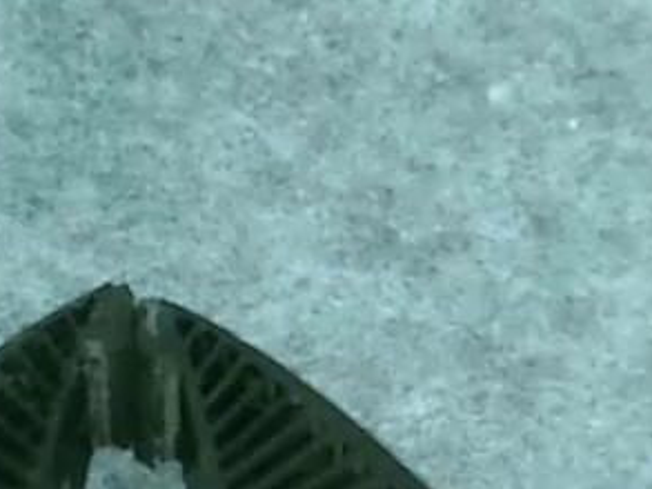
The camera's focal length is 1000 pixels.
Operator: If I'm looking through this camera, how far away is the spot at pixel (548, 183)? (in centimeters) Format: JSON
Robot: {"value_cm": 13.7}
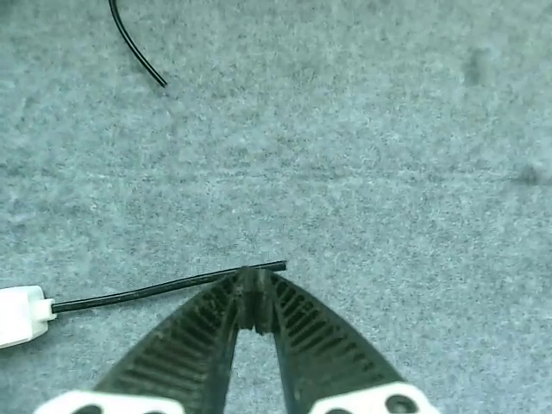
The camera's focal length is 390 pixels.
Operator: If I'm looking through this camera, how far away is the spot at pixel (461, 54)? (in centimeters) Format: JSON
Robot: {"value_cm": 22.9}
